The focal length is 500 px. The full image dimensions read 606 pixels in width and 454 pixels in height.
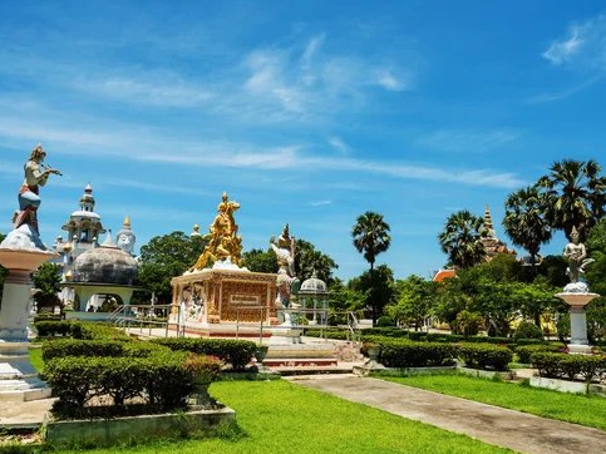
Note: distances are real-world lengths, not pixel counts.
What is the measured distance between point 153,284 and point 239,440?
181 ft

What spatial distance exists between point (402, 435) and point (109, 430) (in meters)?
4.50

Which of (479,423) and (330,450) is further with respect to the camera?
(479,423)

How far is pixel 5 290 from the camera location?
1021 centimetres

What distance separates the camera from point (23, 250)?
32.3 feet

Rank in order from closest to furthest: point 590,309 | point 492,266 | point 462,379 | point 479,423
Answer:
point 479,423 < point 462,379 < point 590,309 < point 492,266

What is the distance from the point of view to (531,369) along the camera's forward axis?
19.4 metres

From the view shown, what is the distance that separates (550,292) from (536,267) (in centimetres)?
1456

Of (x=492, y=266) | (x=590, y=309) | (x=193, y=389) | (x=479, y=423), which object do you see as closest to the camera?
(x=193, y=389)

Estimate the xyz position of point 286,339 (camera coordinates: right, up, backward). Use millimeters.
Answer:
(-644, -4415, -19605)

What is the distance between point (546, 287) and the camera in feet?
121

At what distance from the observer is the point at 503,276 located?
150ft

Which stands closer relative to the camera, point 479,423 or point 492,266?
point 479,423

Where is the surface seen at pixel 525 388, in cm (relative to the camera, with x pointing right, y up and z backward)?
(630, -458, -1424)

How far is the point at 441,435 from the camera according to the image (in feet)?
26.9

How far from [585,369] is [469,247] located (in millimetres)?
34584

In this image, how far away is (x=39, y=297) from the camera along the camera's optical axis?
59928 mm

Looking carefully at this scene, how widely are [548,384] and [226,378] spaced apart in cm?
915

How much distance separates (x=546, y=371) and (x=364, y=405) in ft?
24.5

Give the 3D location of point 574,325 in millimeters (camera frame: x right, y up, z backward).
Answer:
(9171, -3341, -17026)

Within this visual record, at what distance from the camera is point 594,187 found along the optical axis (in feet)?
133

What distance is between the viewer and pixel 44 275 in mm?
58442

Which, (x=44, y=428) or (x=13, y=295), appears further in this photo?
(x=13, y=295)
